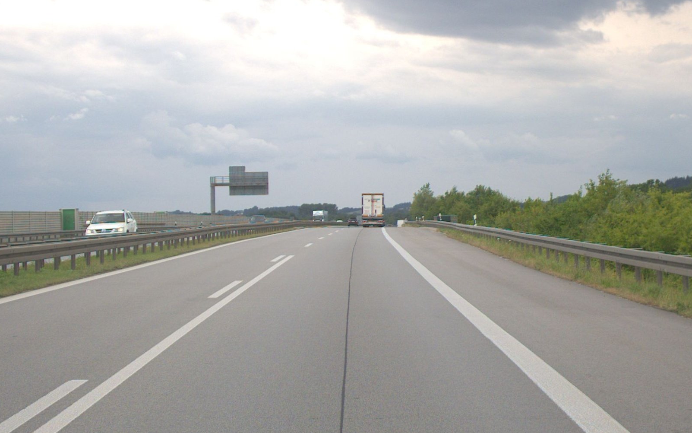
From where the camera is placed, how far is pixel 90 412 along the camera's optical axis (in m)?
10.9

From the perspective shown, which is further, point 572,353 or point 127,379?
point 572,353

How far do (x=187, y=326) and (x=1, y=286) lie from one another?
869 cm

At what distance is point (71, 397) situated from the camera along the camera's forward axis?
38.6 feet

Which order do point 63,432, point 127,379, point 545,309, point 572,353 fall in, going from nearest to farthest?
point 63,432 → point 127,379 → point 572,353 → point 545,309

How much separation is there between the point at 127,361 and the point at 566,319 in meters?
7.74

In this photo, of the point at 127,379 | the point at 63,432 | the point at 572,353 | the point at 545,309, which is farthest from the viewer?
the point at 545,309

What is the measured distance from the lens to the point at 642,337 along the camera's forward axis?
57.1 ft

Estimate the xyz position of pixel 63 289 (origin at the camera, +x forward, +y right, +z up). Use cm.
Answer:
(2695, -515, -133)

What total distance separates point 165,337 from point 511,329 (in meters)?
4.47

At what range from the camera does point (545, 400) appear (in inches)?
457

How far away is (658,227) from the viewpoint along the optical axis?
142ft

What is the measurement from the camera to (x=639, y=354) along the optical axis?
15.5 m

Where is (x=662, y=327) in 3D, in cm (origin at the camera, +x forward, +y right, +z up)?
(1902, 408, -141)

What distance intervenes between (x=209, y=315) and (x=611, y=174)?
4004 centimetres

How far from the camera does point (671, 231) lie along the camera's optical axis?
41.3 m

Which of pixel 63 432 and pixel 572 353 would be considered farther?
pixel 572 353

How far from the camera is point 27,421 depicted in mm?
10489

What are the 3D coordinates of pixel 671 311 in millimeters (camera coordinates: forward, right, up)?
(21917, 4825, -1397)

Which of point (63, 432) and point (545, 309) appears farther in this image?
point (545, 309)

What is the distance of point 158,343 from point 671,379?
5.82 m

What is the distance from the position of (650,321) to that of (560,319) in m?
1.20

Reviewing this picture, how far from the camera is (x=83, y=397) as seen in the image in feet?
38.8
